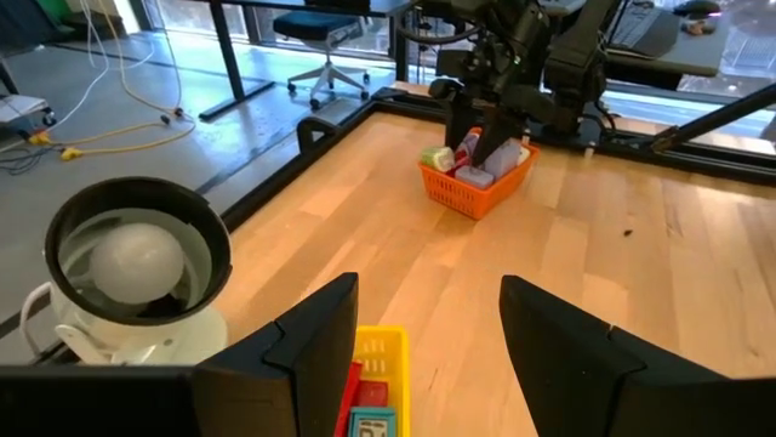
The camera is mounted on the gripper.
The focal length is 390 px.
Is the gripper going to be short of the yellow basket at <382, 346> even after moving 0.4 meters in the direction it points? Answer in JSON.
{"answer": false}
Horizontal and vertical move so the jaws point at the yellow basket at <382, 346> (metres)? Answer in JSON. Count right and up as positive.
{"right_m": -0.019, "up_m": -0.161}
